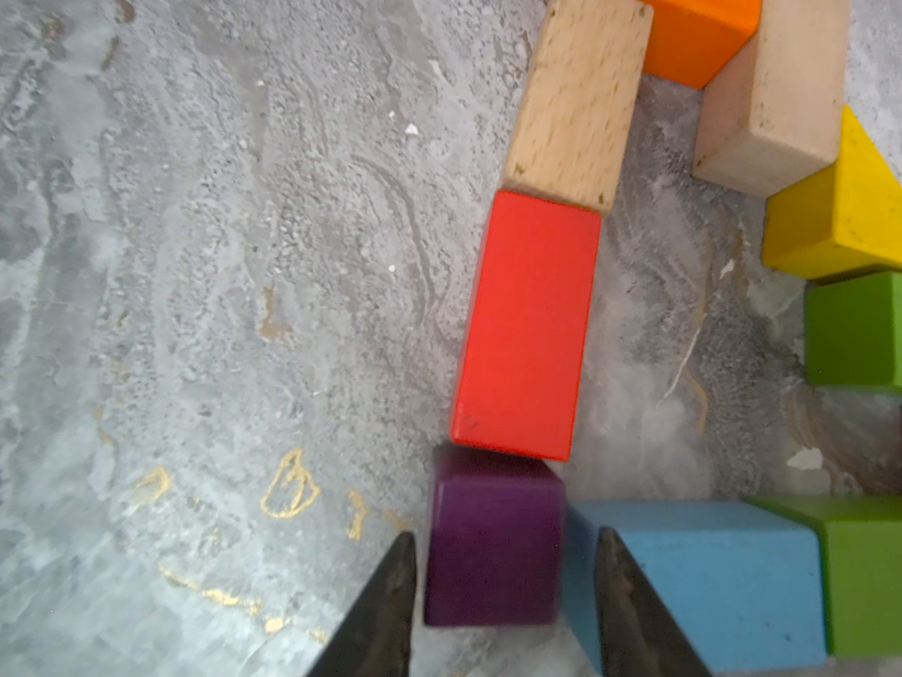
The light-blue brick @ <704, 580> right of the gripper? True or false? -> true
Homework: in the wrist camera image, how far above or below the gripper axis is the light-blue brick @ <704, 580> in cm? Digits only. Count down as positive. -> +1.2
